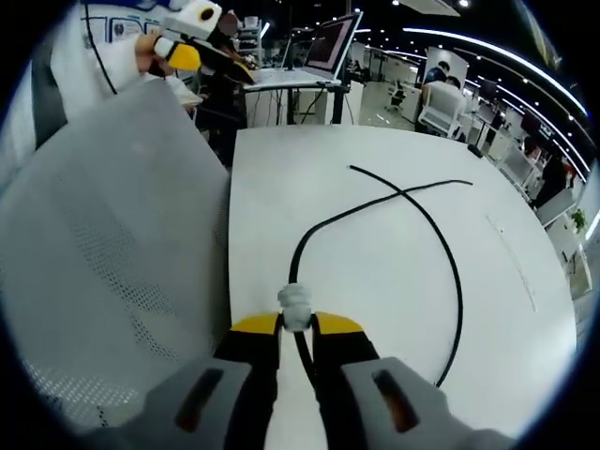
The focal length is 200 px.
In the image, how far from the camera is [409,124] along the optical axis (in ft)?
10.019

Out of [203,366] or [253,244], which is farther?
[253,244]

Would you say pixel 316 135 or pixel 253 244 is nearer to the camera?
pixel 253 244

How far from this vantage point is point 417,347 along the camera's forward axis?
167 millimetres

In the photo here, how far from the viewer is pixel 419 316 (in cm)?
19.3

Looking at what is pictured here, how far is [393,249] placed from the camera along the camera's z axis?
0.854 feet

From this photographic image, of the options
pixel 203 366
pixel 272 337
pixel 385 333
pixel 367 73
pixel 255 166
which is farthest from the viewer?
pixel 367 73

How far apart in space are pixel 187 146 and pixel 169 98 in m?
0.090

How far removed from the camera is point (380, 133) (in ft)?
1.830

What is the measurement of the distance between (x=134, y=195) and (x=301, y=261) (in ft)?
0.712

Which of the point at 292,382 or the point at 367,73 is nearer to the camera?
the point at 292,382

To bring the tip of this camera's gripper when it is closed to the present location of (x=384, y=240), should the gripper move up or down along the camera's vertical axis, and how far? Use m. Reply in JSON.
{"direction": "up", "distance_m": 0.039}

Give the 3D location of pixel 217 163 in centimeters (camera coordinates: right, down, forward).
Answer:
(-15.5, -11.4, 33.3)

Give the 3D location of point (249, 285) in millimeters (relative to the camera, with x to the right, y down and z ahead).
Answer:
(-60, 71, 219)

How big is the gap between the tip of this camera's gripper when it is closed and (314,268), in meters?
0.113

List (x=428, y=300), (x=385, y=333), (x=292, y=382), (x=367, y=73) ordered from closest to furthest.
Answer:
(x=292, y=382) → (x=385, y=333) → (x=428, y=300) → (x=367, y=73)

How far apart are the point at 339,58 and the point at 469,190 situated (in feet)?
1.670

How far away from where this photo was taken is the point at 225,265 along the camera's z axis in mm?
273

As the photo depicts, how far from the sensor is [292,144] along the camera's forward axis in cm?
45.4

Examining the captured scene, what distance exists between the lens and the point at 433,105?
5.427ft

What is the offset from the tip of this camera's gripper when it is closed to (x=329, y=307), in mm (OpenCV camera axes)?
(28, 31, 80)

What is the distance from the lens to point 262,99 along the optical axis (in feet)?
5.100

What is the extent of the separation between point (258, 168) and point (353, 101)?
6.133 feet

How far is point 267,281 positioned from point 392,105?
4.697 metres

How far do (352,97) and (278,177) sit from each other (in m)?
1.868

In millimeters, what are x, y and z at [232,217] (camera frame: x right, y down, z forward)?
(-104, -11, 288)

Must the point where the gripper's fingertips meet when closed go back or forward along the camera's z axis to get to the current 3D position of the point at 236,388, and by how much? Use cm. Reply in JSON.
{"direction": "back", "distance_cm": 8.4}
